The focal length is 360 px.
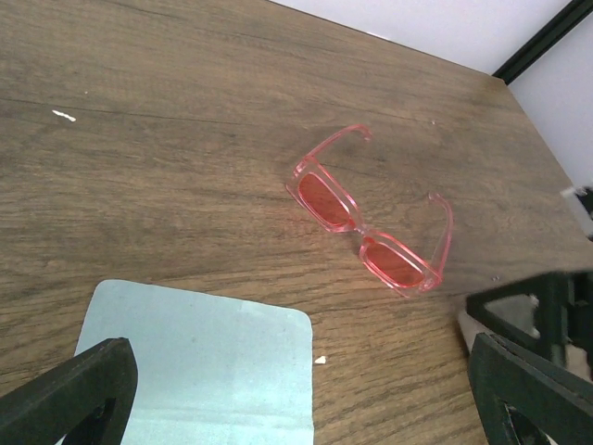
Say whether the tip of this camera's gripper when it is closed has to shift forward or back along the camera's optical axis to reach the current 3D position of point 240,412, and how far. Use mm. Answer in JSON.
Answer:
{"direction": "forward", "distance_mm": 114}

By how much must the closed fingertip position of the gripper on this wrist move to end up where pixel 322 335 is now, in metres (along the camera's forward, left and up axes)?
(0.163, -0.015, -0.043)

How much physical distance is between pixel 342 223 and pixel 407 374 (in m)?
0.131

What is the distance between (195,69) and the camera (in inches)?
13.20

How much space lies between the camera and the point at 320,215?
0.315m

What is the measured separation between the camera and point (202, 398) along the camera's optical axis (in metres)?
0.204

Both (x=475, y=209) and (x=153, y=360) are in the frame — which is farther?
(x=475, y=209)

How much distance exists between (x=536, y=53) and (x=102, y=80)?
0.772 metres

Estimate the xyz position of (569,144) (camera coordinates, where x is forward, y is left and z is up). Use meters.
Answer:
(0.657, -0.493, 0.149)

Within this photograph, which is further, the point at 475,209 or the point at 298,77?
the point at 475,209

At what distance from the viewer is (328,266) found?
291 mm

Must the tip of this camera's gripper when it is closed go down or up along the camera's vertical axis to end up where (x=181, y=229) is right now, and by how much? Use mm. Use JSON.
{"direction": "up", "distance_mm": 32}

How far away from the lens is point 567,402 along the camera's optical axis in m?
0.061

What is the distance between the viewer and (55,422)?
0.066 meters

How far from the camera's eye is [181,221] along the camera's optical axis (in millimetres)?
253

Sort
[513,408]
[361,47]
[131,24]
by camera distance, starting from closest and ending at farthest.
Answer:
[513,408] < [131,24] < [361,47]

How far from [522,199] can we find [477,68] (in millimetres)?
365

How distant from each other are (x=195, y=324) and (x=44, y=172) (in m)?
0.135

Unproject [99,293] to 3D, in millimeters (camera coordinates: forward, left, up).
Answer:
(207, 115, -39)

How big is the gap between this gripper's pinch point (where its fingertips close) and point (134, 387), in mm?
46

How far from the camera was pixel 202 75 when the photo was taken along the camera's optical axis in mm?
336

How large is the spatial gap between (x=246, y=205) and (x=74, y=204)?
11.5cm

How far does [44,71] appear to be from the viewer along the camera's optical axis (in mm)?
263

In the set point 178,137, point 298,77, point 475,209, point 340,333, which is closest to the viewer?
point 340,333

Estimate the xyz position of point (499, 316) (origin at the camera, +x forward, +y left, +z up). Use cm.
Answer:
(27.2, -15.1, -6.9)

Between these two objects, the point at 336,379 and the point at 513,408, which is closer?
the point at 513,408

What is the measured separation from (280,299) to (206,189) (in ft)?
0.328
